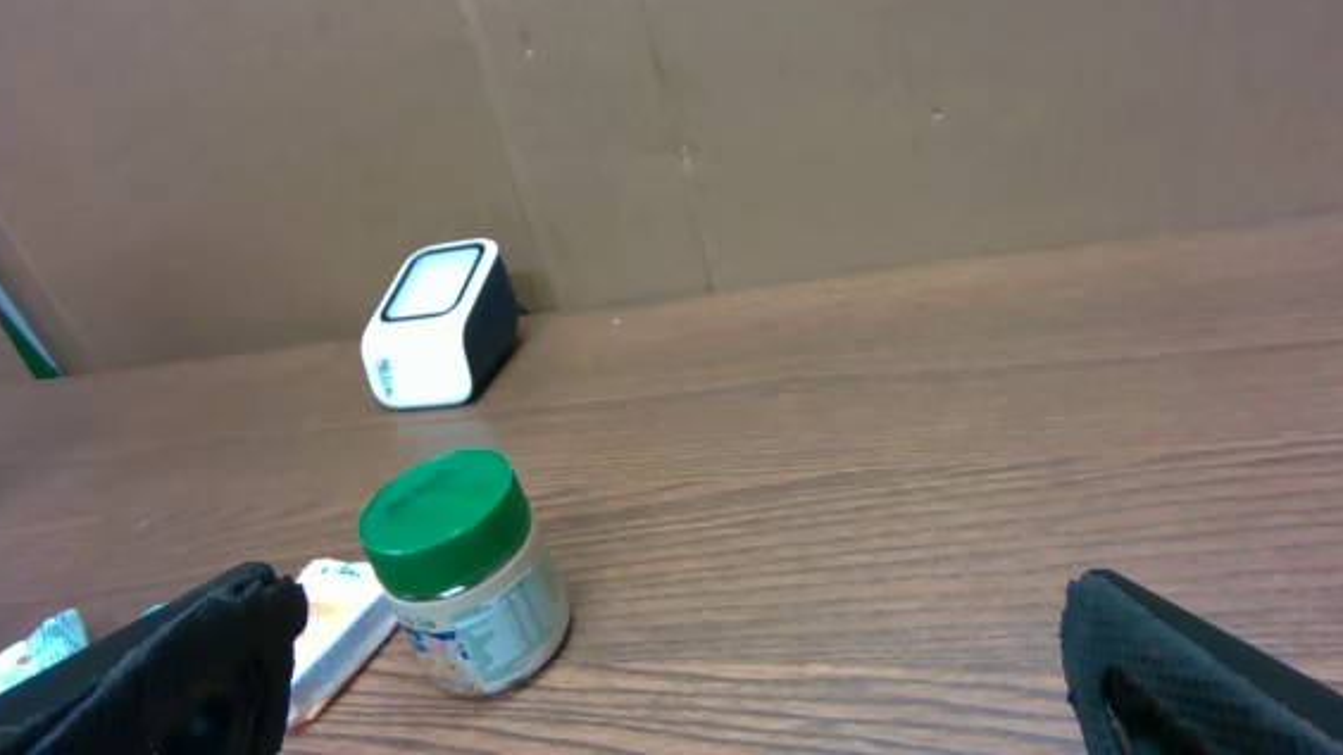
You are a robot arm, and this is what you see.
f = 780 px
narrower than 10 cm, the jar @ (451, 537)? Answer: yes
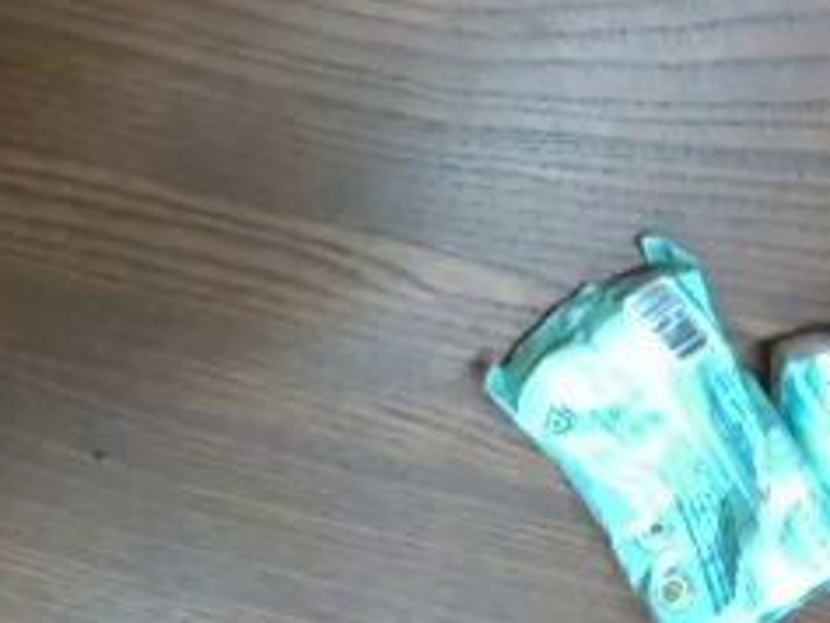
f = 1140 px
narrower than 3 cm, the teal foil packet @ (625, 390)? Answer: no
